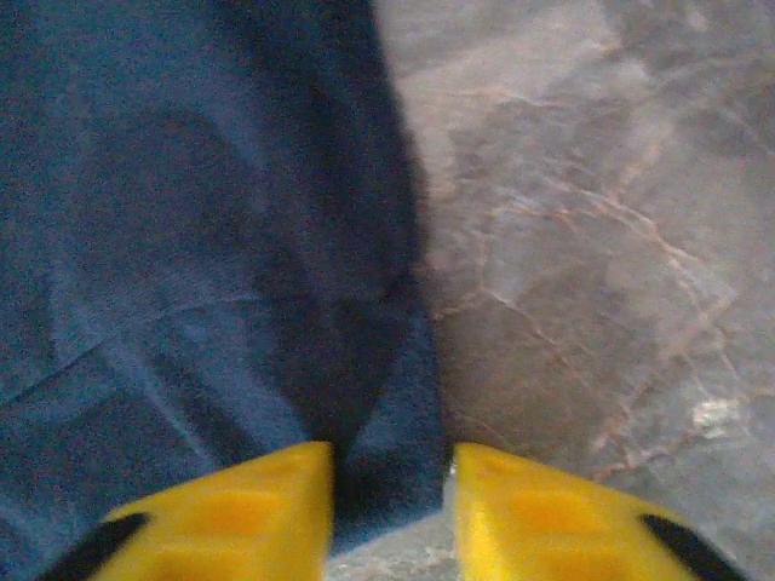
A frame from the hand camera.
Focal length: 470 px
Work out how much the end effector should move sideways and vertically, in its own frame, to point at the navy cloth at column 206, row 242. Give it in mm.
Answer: 36 to the left; 41 up
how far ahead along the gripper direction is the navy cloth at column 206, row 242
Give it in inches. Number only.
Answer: 0.6
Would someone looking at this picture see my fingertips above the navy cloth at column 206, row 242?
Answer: no
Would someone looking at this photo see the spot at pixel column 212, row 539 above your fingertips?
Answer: no
